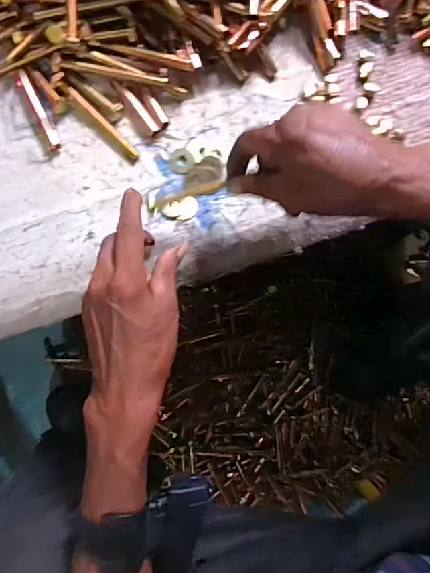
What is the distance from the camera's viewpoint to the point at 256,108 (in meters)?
0.420

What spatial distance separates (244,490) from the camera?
31.59 inches

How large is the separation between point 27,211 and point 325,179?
269mm

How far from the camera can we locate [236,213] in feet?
1.312

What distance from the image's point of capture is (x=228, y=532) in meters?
0.464

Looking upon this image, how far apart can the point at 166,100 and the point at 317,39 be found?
0.168m

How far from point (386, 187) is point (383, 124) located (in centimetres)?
18.4

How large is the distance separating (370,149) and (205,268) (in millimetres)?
180

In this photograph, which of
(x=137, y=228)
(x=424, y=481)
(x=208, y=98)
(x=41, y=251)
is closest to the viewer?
(x=137, y=228)

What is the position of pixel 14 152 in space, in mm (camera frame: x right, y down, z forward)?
(-190, -127, 392)

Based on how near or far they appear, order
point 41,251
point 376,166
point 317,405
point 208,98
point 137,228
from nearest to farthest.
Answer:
point 376,166 < point 137,228 < point 41,251 < point 208,98 < point 317,405

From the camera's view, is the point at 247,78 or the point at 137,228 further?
the point at 247,78

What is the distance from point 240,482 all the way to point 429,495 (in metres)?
0.386

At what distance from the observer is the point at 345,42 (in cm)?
44.4

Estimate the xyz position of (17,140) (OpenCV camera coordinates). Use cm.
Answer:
(-18.8, -13.9, 39.4)

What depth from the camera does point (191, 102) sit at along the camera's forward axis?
16.41 inches

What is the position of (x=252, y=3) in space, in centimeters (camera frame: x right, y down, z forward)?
(3.5, -26.2, 38.3)

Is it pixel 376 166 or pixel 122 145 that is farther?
pixel 122 145

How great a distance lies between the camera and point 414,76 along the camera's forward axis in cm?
43.7

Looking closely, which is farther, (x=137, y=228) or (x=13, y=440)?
(x=13, y=440)

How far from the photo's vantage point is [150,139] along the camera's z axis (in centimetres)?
40.8

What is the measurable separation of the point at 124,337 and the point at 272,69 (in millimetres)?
316

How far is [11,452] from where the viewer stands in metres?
0.801
